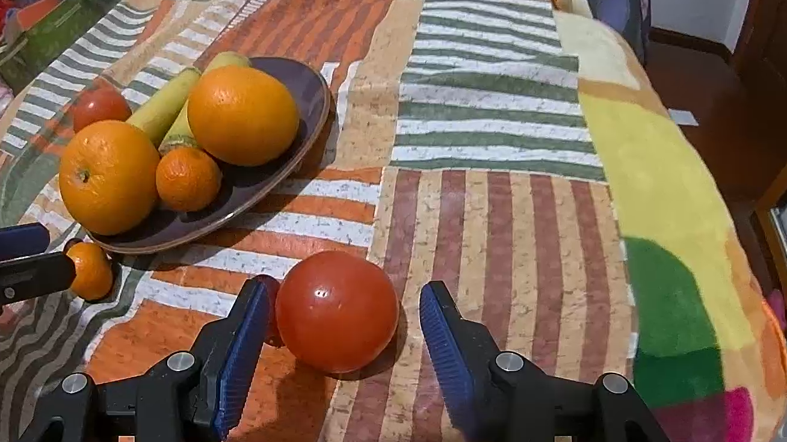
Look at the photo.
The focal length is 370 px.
Question: If the camera photo were rotated 180 degrees, which side of the large orange located at [106, 169] would the red tomato located at [337, 305] appear on: right or left?
Answer: Left

Question: If the large orange located at [106, 169] were nudged toward the picture's centre line, which way would it travel, left or right?
Answer: Right

